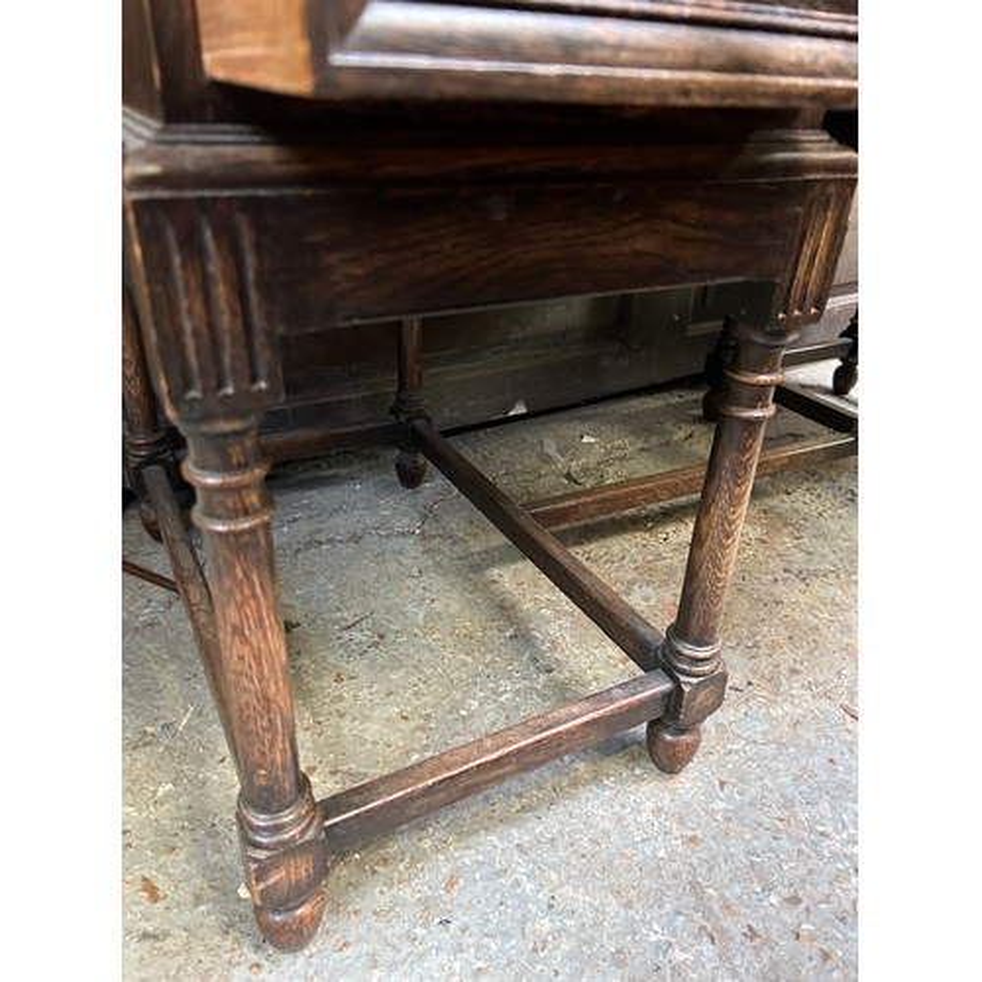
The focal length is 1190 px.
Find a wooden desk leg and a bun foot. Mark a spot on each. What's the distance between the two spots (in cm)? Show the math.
Wooden desk leg: pixel (258, 680), depth ~ 84.7 cm
Bun foot: pixel (291, 922), depth ~ 93.5 cm
Gap across the image ~ 20.4 cm
Depth gap = 93.5 - 84.7 = 8.8 cm
Distance = sqrt(gap across the image**2 + depth gap**2) = sqrt(20.4**2 + 8.8**2) = 22.2 cm
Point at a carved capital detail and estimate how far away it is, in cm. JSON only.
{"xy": [207, 307], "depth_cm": 71.7}
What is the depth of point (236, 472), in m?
0.77
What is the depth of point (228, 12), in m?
0.67
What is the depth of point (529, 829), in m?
1.06
